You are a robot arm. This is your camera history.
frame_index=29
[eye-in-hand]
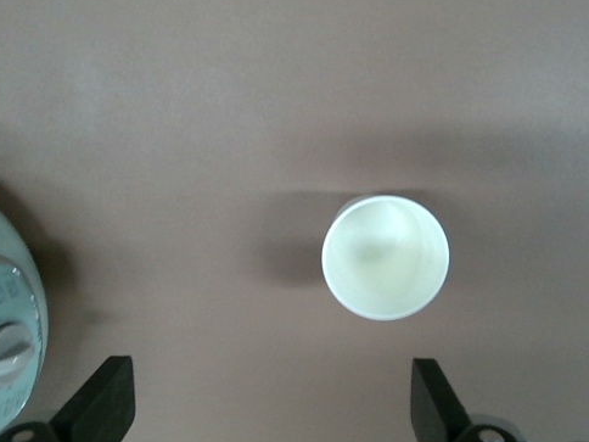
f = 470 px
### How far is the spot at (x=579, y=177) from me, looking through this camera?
35.3 centimetres.

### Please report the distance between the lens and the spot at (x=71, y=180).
36.7 centimetres.

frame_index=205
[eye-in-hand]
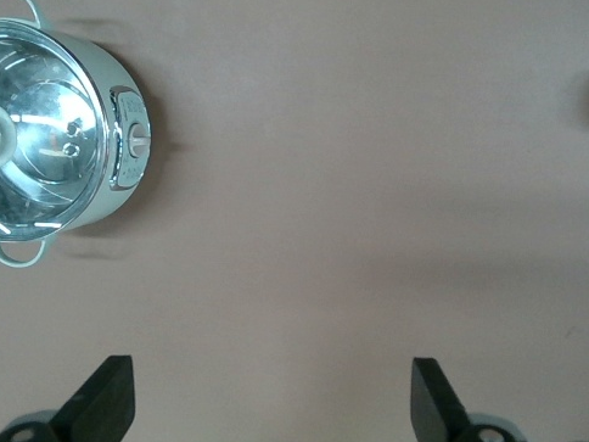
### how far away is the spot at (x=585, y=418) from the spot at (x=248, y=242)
53.5 centimetres.

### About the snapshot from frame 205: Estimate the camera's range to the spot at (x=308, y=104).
61.1 centimetres.

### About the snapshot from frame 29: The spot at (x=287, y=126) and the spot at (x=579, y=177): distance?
22.6 centimetres.

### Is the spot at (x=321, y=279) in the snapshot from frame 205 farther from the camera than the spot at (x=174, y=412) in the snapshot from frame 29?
Yep.

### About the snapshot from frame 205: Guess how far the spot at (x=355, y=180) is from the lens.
62.6 centimetres.

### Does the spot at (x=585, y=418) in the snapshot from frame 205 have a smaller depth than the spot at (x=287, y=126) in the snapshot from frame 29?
Nope.

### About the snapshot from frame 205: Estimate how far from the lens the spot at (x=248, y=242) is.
65.4 centimetres.

